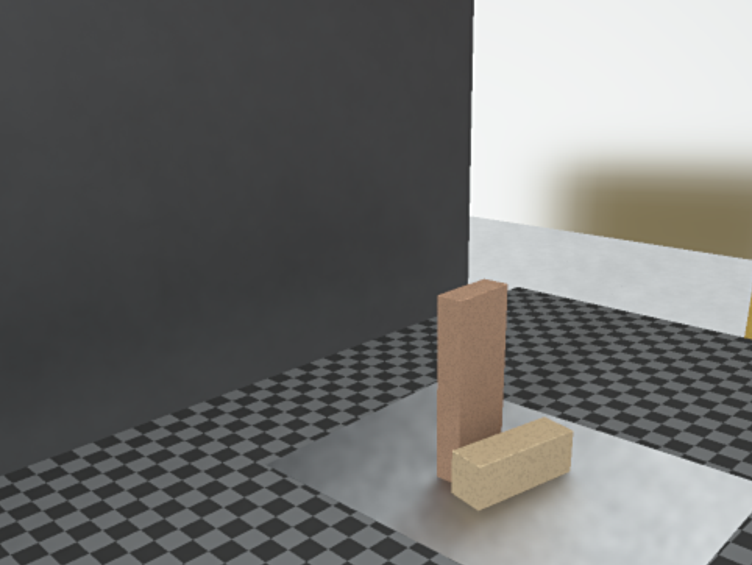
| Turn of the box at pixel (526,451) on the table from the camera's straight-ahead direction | 56° |
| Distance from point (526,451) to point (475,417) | 58 millimetres |
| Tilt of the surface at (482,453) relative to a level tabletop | 0° |
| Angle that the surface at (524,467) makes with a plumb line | 0° |
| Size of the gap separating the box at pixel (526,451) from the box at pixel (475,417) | 6 millimetres |
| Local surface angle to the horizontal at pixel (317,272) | 90° |
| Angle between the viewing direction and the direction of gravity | 74° |
